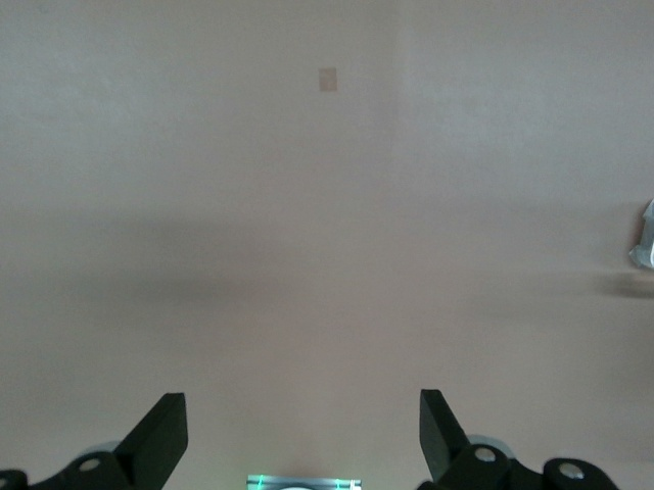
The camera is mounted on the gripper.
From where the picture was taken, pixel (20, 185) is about 55.3cm away.
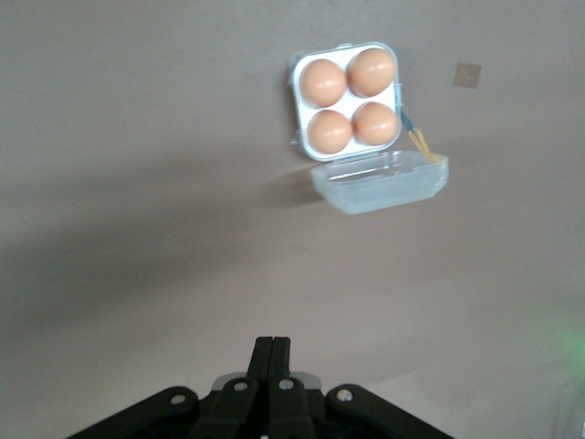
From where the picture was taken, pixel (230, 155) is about 37.0cm away.
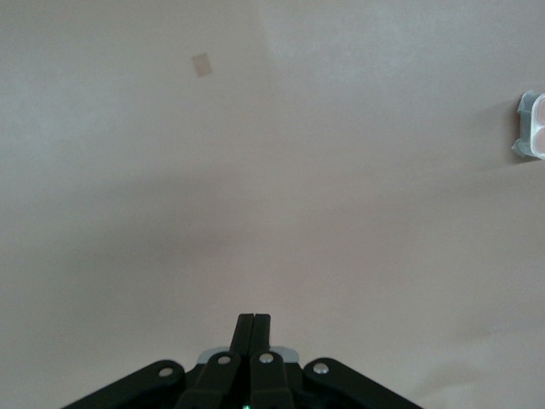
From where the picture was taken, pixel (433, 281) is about 60.5cm away.
